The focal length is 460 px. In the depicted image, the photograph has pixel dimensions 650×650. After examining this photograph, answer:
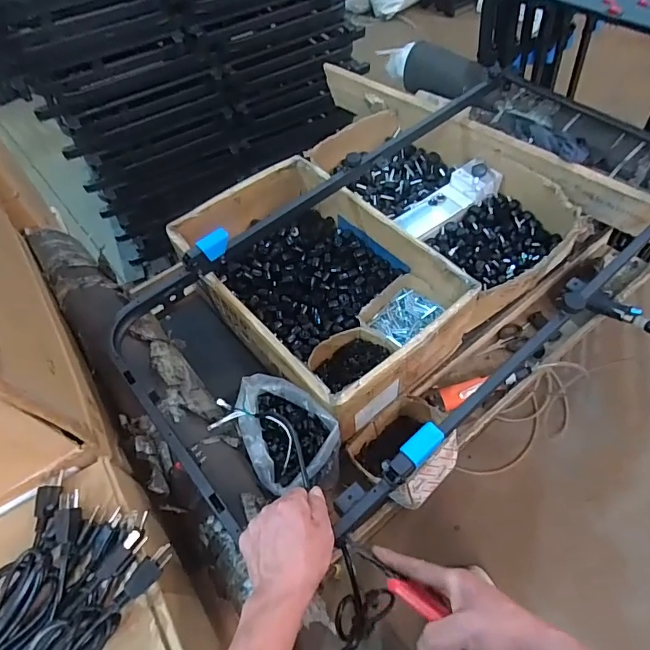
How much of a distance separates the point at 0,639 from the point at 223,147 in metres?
1.540

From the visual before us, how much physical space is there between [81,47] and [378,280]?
42.11 inches

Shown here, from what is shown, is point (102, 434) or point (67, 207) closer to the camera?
point (102, 434)

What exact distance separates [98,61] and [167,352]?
1.019 m

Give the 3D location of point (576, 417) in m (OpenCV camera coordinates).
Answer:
(0.836, 0.309, 1.513)

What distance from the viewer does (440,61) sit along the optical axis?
120.4 centimetres

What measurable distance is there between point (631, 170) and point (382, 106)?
598mm

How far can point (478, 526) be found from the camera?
1.348 meters

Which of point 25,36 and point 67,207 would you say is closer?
point 25,36

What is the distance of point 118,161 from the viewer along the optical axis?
151.2 centimetres

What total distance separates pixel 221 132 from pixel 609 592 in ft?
6.150

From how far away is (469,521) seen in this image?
4.450 feet

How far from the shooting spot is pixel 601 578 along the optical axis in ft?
4.222

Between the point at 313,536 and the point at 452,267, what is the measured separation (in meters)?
0.519

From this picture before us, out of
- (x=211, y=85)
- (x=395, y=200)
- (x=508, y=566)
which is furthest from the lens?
(x=211, y=85)

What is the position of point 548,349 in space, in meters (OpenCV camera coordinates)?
(0.465, 0.051, 0.948)

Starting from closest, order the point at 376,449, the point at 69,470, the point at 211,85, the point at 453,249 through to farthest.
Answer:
the point at 69,470, the point at 376,449, the point at 453,249, the point at 211,85

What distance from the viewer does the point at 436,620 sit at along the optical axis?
1.508 ft

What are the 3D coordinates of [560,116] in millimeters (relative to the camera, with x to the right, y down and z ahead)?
(536, -475, 1037)

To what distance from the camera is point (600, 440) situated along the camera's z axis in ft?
4.870

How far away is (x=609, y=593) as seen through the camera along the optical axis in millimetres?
1259

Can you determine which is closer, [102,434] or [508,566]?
[102,434]

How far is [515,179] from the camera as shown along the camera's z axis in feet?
3.427
